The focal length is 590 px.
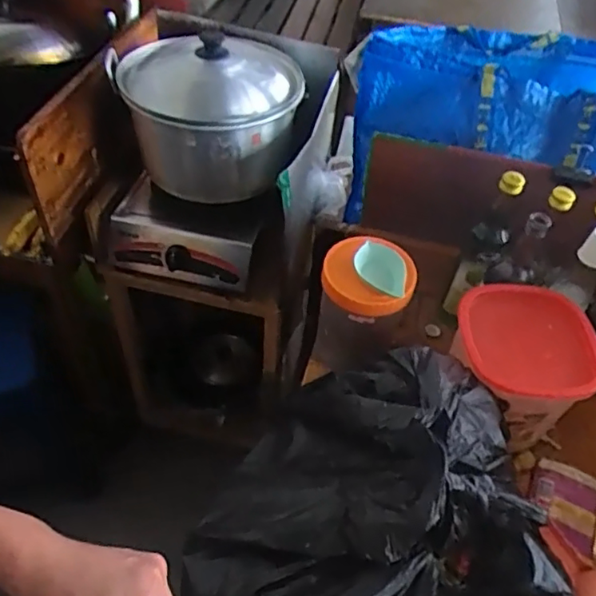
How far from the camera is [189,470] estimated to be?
5.250 feet

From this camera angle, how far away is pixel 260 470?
657 mm

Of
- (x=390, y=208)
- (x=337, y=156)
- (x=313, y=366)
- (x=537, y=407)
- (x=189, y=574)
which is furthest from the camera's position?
(x=337, y=156)

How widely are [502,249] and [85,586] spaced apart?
64.4 cm

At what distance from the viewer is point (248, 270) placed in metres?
1.15

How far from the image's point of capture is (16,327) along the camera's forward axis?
1357 mm

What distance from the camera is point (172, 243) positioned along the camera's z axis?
1.13m

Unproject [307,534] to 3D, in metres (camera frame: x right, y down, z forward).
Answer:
(0.008, 0.201, 0.501)

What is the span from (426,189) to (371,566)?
0.66 m

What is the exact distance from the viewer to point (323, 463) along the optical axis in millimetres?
605

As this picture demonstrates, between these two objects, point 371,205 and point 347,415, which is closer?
point 347,415

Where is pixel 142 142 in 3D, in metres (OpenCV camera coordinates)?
(-0.303, -0.303, 1.149)

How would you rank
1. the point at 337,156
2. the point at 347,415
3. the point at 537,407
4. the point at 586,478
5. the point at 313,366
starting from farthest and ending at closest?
the point at 337,156 > the point at 313,366 > the point at 586,478 > the point at 537,407 > the point at 347,415

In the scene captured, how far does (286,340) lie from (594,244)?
689mm

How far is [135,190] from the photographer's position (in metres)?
1.28

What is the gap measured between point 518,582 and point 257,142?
756mm

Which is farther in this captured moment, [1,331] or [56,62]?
[1,331]

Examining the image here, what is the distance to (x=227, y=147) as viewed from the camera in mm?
984

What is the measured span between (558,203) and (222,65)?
0.62m

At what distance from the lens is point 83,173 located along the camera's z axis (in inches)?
45.89

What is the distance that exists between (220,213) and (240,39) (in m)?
0.42

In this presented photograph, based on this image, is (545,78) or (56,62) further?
(56,62)

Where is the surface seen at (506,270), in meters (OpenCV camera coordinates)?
(0.280, -0.037, 0.789)
